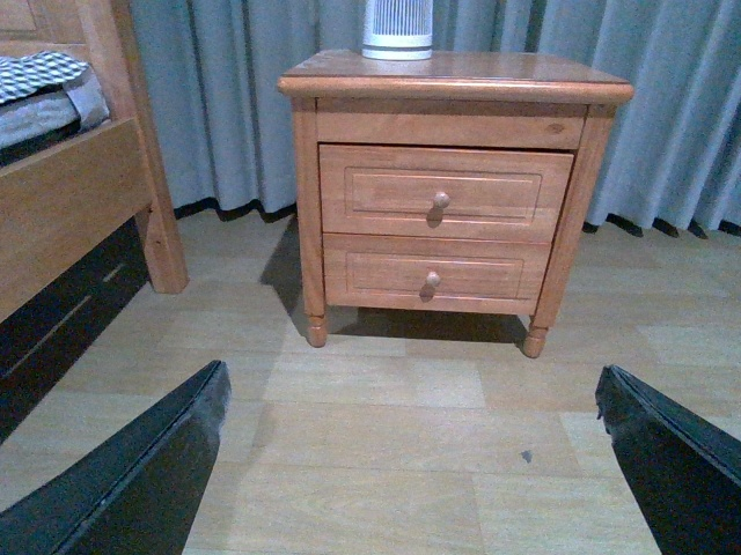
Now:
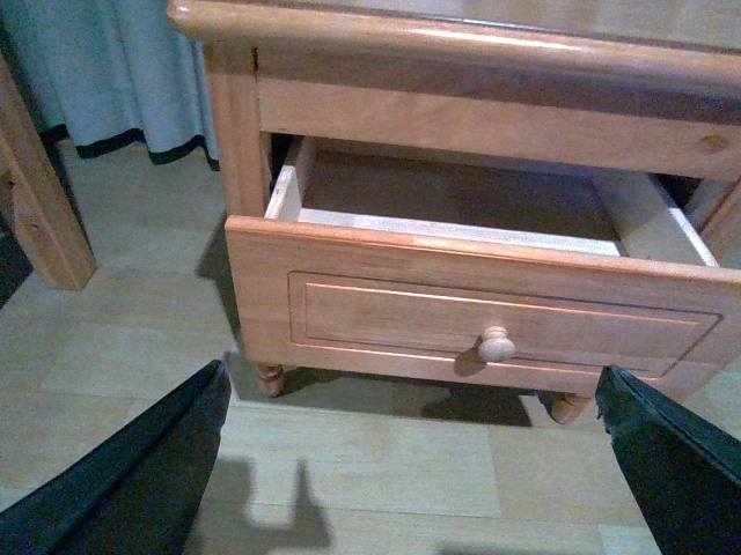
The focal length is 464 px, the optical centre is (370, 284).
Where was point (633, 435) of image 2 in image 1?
on the gripper
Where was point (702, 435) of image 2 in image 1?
on the gripper
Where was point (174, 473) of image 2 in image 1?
on the gripper
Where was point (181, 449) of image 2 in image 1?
on the gripper
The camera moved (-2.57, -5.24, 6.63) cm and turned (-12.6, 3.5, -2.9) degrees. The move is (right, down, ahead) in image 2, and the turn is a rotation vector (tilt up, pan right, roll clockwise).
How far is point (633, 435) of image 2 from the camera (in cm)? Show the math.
In image 1: it moves with the camera, so can't triangulate
Estimated depth ≈ 8.9 cm
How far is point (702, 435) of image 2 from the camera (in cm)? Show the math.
In image 1: it moves with the camera, so can't triangulate
Estimated depth ≈ 7.6 cm
